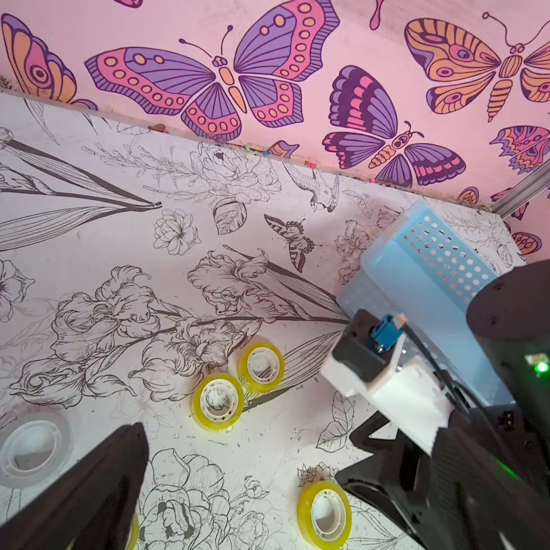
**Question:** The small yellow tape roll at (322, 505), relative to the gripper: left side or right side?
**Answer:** Right

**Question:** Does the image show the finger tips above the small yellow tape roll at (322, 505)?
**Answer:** Yes

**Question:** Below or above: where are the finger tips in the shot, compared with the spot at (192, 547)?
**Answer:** Above

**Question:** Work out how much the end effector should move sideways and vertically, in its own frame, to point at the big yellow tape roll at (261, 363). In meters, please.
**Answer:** 0.033m left; 0.152m down

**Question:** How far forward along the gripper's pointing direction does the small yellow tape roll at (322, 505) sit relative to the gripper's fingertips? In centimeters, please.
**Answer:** 10.4cm

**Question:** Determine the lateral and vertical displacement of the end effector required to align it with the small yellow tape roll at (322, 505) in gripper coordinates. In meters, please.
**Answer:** 0.030m right; 0.231m down

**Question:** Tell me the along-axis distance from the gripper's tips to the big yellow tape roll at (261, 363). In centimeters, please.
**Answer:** 19.8cm

